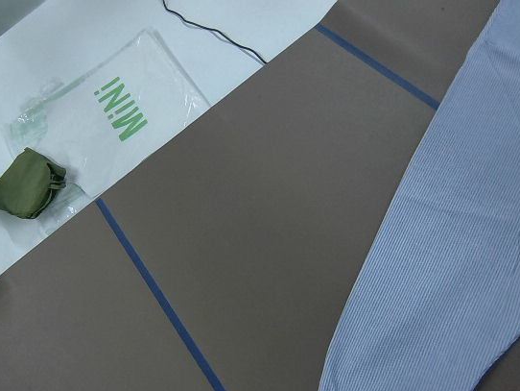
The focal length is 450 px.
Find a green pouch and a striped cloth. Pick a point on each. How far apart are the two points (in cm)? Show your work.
Green pouch: pixel (25, 189), depth ≈ 77.3 cm
Striped cloth: pixel (438, 305), depth ≈ 44.1 cm
Offset across the image ≈ 57.6 cm
Depth offset = 77.3 − 44.1 = 33.2 cm
Straight-line distance = √(offset across the image² + depth offset²) = √(57.6² + 33.2²) = 66.5 cm
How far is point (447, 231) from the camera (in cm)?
46.9
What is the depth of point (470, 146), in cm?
49.9
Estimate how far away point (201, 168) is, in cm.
59.7
